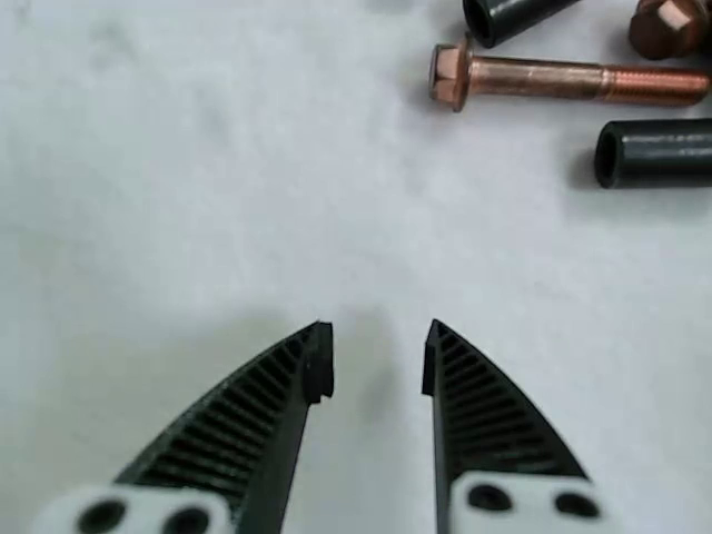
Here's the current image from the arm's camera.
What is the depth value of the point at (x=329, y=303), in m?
About 0.143 m.
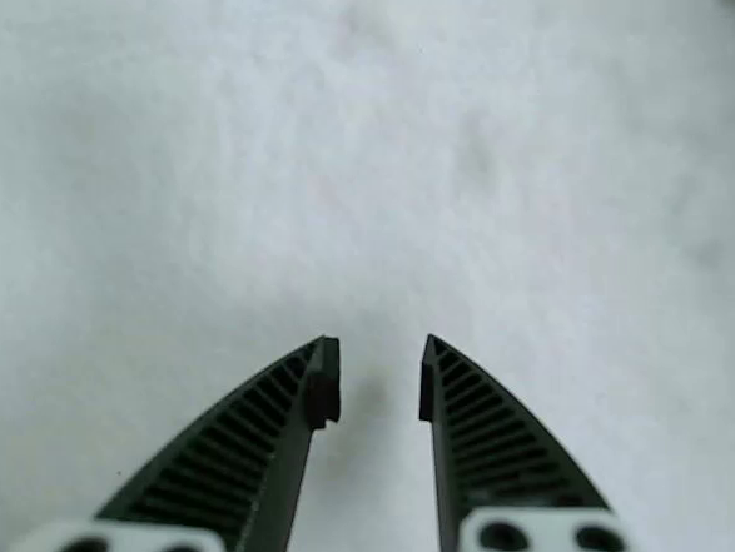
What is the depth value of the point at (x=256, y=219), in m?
About 0.153 m.
